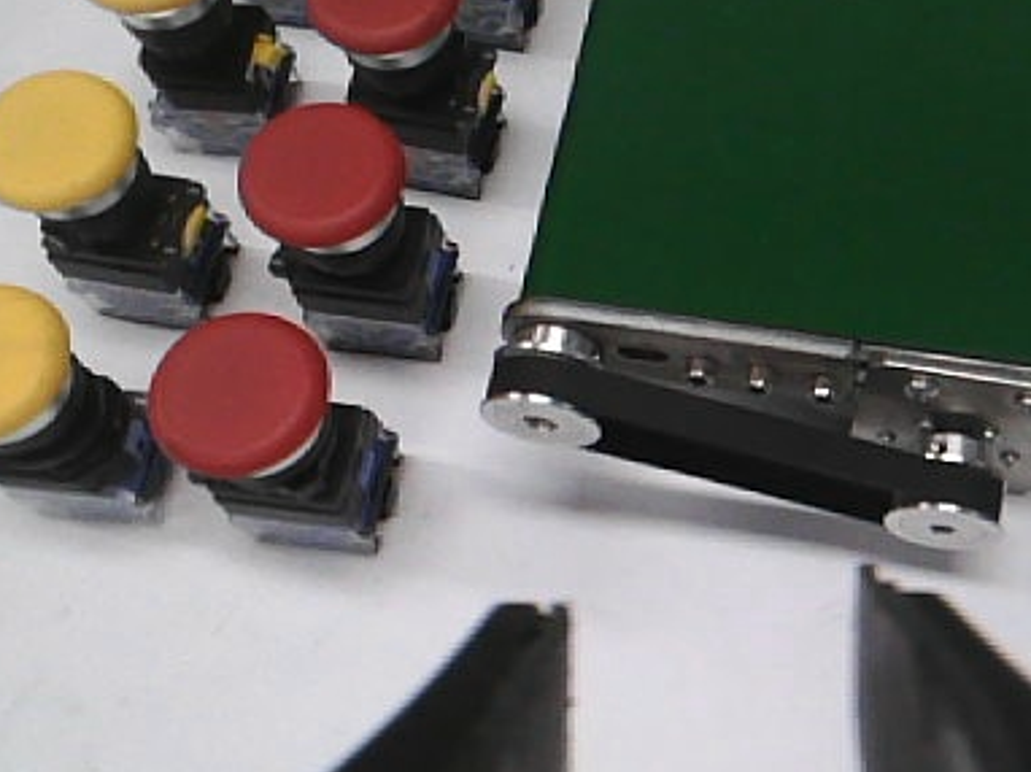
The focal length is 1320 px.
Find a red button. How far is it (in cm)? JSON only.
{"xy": [241, 384], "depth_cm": 28.5}
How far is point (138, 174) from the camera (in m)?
0.330
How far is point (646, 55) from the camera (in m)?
0.325
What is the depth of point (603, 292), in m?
0.298
